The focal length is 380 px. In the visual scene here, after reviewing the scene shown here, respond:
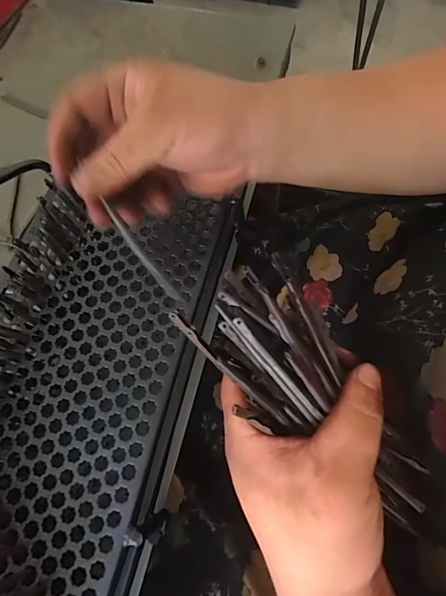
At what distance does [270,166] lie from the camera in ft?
0.786

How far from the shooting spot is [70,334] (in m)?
0.268

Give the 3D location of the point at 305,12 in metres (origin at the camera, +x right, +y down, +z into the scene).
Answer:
(0.274, -0.945, 1.150)

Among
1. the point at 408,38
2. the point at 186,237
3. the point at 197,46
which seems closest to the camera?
the point at 186,237

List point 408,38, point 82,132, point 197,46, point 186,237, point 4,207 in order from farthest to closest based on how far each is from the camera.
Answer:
1. point 408,38
2. point 197,46
3. point 4,207
4. point 186,237
5. point 82,132

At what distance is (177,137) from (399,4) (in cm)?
136.3

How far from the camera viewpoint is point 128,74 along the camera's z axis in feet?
0.670

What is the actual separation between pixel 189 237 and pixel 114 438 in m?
0.138

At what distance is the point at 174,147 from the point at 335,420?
0.160 m

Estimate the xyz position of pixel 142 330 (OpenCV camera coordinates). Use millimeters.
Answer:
(-53, 20, 263)

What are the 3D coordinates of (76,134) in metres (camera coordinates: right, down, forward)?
(-0.083, -0.094, 0.214)

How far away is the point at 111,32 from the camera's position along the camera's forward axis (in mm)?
478

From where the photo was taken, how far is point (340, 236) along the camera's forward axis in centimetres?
37.7

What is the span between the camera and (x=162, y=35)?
0.459m

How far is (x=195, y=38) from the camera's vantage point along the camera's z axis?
17.61 inches

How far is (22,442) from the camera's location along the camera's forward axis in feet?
0.838

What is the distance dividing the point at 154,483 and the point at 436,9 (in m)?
1.512

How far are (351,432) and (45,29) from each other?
0.611 m

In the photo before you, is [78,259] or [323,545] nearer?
[323,545]

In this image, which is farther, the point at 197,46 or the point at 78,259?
the point at 197,46

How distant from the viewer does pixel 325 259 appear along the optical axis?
1.212 ft

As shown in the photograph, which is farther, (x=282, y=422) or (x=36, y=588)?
(x=36, y=588)

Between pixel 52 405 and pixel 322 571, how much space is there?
17.7cm
